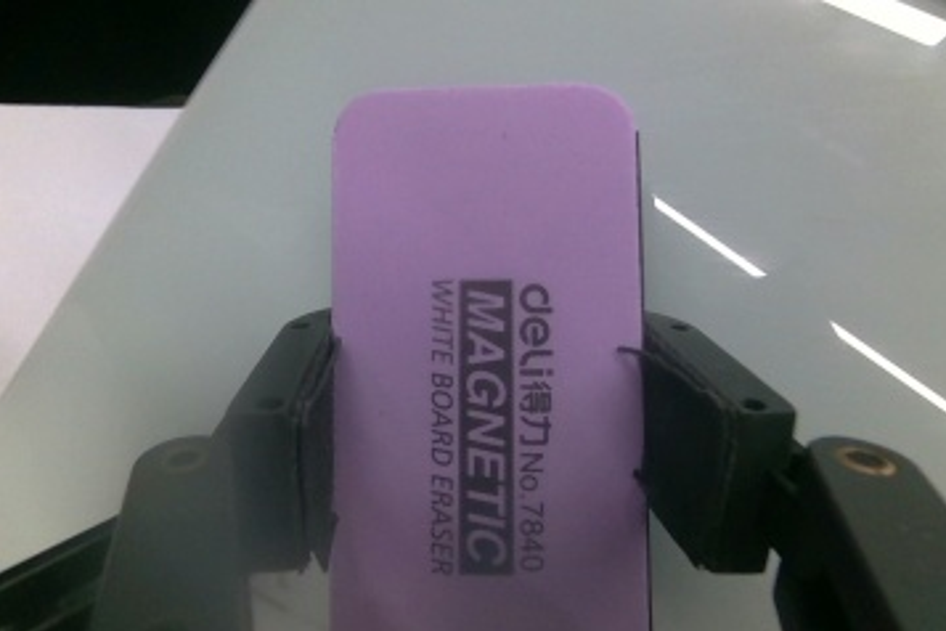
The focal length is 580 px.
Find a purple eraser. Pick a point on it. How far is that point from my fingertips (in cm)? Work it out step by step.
Where the fingertips would meet: at (476, 351), depth ≈ 11.2 cm
Purple eraser: at (491, 507), depth ≈ 8.3 cm
Forward = object depth - fingertip depth = 8.3 - 11.2 = -2.9 cm
Right of the fingertips ≈ 0.0 cm
Down from the fingertips ≈ 2.1 cm
Distance = sqrt(forward^2 + right^2 + down^2) = sqrt((-2.9)^2 + 0.0^2 + 2.1^2) = 3.6 cm
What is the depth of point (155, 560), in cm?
5.3
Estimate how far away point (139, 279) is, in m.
0.178
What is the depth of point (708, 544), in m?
0.073
